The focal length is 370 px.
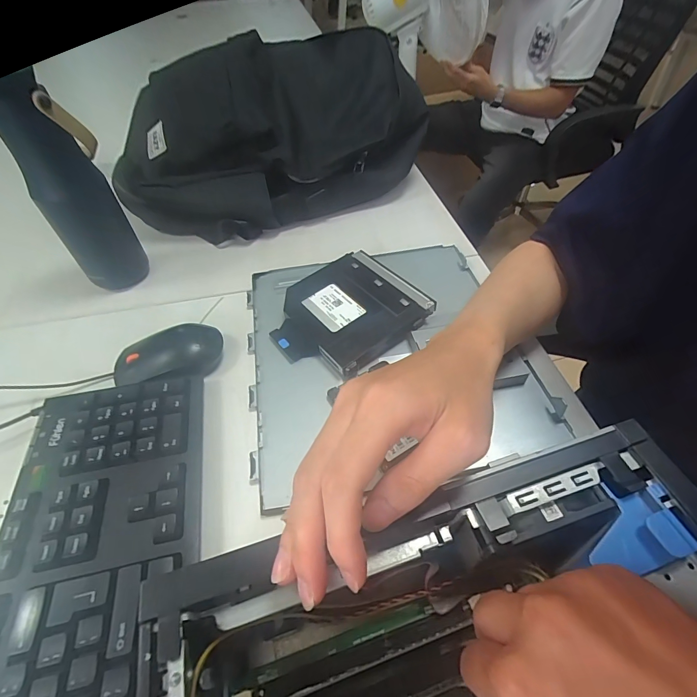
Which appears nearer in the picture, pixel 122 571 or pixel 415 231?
pixel 122 571

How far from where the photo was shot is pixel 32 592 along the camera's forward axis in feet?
0.77

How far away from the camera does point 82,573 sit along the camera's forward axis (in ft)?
0.80

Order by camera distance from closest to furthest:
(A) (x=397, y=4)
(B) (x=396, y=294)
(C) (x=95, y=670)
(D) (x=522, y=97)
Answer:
(C) (x=95, y=670), (B) (x=396, y=294), (A) (x=397, y=4), (D) (x=522, y=97)

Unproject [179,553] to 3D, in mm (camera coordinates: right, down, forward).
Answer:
(-117, 142, 255)

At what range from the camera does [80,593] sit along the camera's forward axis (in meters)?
0.23

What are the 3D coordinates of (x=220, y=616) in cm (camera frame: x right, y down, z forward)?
(-6.5, 13.5, 18.6)

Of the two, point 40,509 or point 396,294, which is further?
point 396,294

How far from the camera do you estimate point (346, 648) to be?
0.23 meters

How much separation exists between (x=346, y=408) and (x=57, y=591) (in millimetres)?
227

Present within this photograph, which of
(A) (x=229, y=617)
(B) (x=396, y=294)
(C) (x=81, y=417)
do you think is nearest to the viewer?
(A) (x=229, y=617)

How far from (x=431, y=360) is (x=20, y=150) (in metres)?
0.41

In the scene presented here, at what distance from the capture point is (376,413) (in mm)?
170

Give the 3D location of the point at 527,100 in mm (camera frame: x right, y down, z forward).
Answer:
(557, -773, 1147)

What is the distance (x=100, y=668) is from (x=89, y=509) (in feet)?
0.32

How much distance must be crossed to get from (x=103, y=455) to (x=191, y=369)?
0.10 meters

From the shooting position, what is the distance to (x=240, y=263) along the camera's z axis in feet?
1.63

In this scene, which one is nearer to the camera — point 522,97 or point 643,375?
point 643,375

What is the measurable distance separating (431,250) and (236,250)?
0.869 feet

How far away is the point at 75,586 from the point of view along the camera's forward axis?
0.775 feet

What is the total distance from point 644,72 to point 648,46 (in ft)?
0.34

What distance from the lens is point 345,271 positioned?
1.419 feet

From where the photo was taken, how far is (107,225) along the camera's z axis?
0.41m
